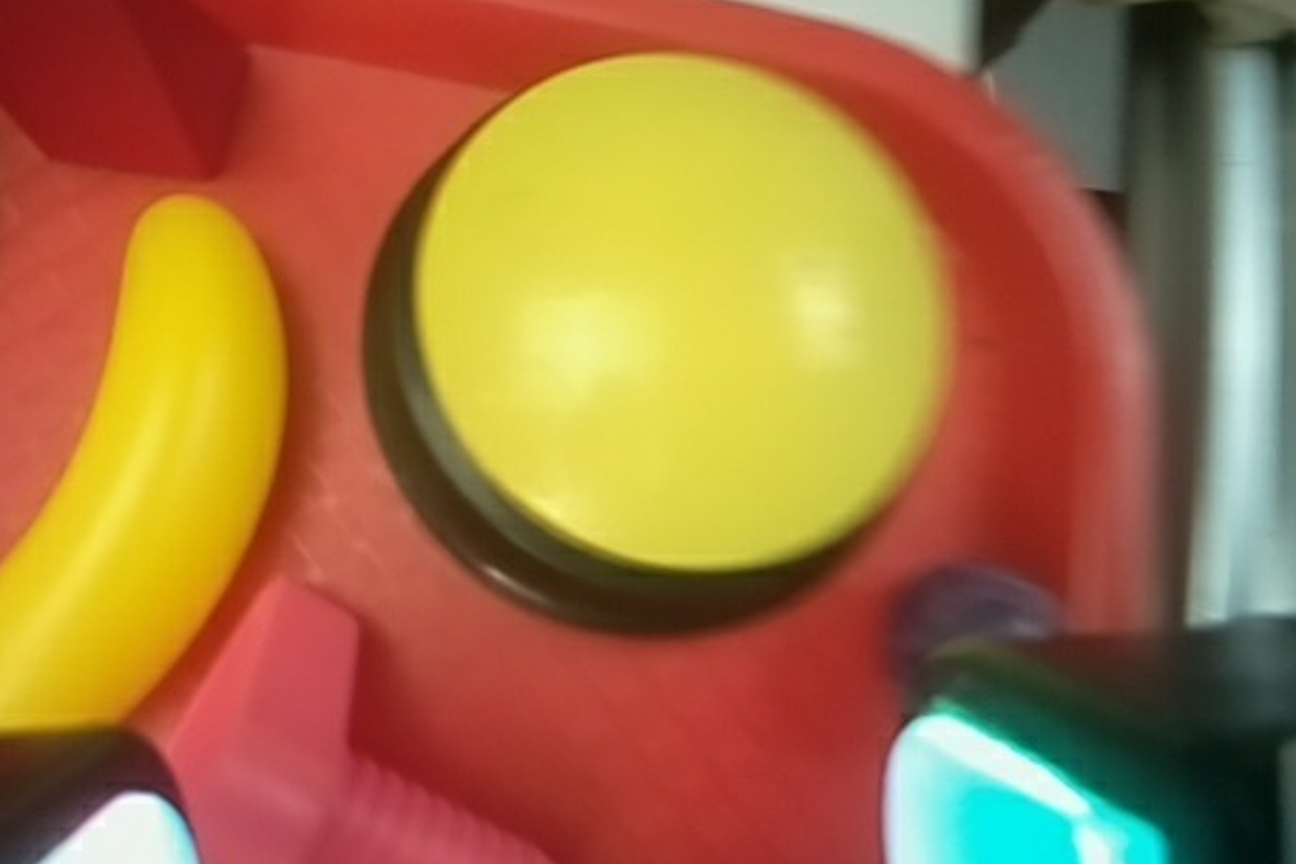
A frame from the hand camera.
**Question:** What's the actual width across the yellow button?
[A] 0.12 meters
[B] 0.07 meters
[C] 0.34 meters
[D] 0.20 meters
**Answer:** [B]

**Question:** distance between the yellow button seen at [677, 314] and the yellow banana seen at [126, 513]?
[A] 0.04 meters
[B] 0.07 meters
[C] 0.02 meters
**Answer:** [B]

